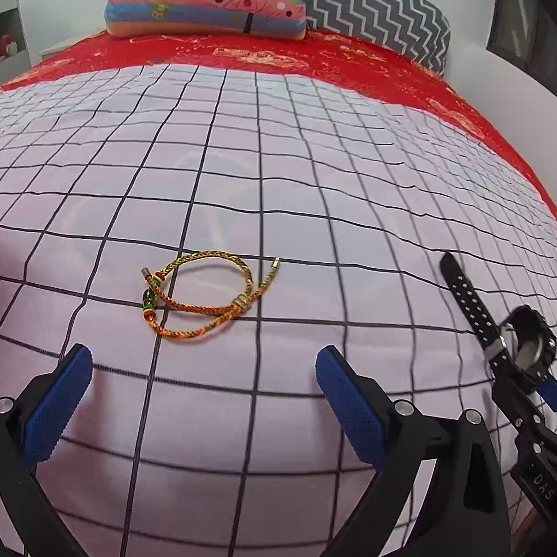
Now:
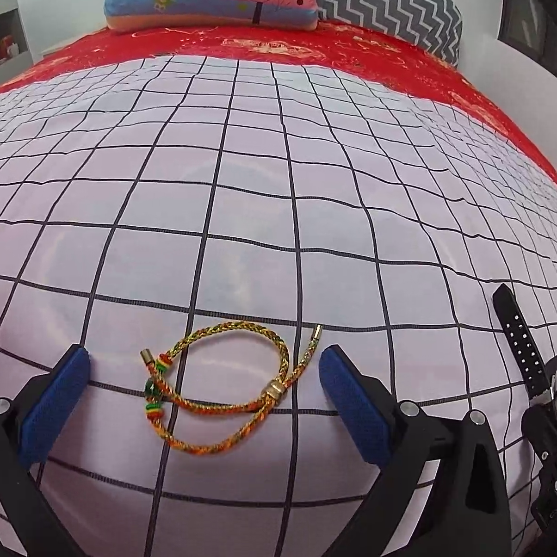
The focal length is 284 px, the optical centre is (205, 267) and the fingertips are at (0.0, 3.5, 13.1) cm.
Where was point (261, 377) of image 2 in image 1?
[232, 292]
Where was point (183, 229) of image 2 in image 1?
[175, 198]
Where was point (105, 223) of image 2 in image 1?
[117, 195]
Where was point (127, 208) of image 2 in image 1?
[133, 186]
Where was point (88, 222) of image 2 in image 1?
[102, 194]
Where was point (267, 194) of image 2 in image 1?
[240, 177]
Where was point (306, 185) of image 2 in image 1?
[273, 170]
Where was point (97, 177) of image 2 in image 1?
[109, 163]
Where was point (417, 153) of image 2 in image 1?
[376, 150]
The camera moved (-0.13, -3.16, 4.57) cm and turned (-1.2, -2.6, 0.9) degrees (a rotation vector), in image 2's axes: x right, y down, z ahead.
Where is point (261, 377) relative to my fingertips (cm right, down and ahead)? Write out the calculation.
Same point in image 1: (232, 292)
Lens distortion: too large to triangulate
Depth by eye ≈ 10.1 cm
Right of the camera ≈ 2.2 cm
Down from the camera ≈ 4.2 cm
From the fingertips = (right, down, depth) - fingertips = (2.2, 4.2, 10.1) - (0.0, 3.5, 13.1) = (2.2, 0.7, -3.0) cm
Would closing now pinch that exact spot? maybe
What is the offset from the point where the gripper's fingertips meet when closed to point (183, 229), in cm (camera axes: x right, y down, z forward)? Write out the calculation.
Same point in image 1: (175, 198)
Lens distortion: small
Corrected for the turn = (175, 198) rotated by (1.2, 2.6, -0.9) degrees = (187, 192)
Shift in y = 192 - 229 = -37 px
Pixels from centre = 192 - 267 = -75 px
Depth = (focal length × move down - pixels from centre × move ahead) / shift = (284 × (-3.16) - (-75) × 4.57) / (-37) = (-897.44 - (-342.75)) / (-37) = -554.69 / (-37) = 15.0 cm
Right of the camera = (x - centre x) × depth / focal length = (183 - 205) × 15.0 / 284 = -1.2 cm
Down from the camera = (y - centre y) × depth / focal length = (229 - 267) × 15.0 / 284 = -2.0 cm
From the fingertips = (right, down, depth) - fingertips = (-1.2, -2.0, 15.0) - (0.0, 3.5, 13.1) = (-1.2, -5.5, 1.9) cm
Would closing now pinch that exact spot? no
